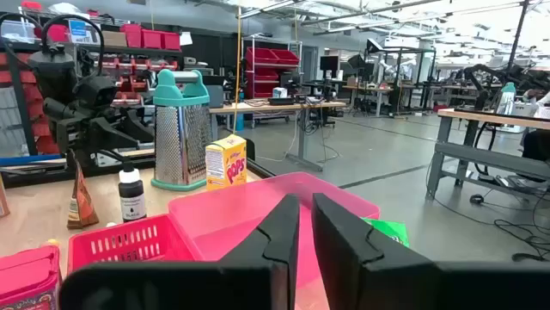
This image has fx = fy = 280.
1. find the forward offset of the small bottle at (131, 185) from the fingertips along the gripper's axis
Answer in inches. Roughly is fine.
11 inches
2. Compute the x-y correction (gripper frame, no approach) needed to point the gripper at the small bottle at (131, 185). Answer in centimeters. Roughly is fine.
left 23 centimeters, down 13 centimeters
